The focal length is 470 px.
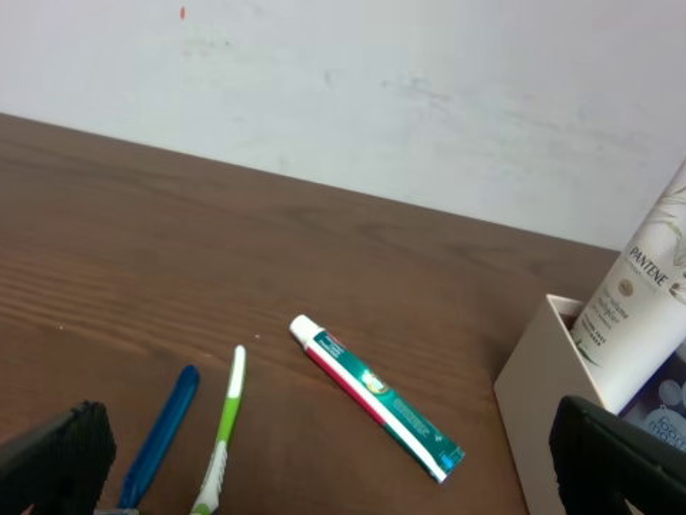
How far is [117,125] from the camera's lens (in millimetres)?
582

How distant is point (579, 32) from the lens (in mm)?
508

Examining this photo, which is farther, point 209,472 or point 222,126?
point 222,126

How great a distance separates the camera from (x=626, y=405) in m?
0.294

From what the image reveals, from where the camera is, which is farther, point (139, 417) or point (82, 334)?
point (82, 334)

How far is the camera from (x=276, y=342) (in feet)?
1.141

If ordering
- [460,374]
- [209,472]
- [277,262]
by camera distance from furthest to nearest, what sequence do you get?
[277,262] > [460,374] > [209,472]

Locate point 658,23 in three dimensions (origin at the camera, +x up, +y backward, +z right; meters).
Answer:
(0.247, -0.503, 0.332)

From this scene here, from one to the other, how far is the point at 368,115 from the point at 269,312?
0.302 m

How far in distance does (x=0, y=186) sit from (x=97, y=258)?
158 millimetres

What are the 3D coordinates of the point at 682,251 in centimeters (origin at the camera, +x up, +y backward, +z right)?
(0.3, -24.4, 17.4)

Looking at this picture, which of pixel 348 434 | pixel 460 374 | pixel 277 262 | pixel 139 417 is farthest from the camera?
pixel 277 262

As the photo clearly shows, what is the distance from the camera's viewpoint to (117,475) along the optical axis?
23.6 centimetres

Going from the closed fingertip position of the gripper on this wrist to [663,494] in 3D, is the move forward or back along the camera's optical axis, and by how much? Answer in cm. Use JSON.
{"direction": "back", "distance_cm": 3.3}

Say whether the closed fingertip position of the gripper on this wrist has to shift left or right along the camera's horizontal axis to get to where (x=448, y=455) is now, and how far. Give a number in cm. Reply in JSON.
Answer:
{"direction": "right", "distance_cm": 7.0}

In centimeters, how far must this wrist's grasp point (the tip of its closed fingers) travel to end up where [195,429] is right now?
20.5

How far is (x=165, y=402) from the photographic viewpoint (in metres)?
0.280

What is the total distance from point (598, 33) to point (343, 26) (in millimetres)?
274

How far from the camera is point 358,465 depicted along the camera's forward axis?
277mm

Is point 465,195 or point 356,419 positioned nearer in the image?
point 356,419

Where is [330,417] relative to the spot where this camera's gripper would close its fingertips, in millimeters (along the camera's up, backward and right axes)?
(-70, -207, -3)

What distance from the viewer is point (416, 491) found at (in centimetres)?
27.2

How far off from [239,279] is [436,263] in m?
0.217

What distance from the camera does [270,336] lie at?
13.86 inches

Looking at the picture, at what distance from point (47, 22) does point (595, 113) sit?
0.648 meters

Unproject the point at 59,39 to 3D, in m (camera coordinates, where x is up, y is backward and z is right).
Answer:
(0.258, -0.530, -0.336)

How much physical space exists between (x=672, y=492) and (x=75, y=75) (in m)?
0.665
